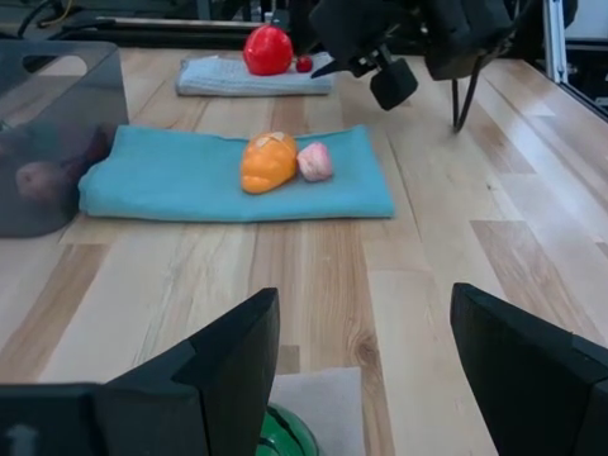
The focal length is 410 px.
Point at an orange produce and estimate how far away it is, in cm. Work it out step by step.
Location: (269, 153)
Edge pixels: (269, 133), (269, 190)
Apparent span = 190 − 133 = 57 px
Physical span ≈ 4.7 cm
Depth = focal length × physical span / apparent span = 410 × 4.7 / 57 = 33.8 cm
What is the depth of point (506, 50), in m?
0.688
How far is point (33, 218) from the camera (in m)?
0.280
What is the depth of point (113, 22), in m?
0.686
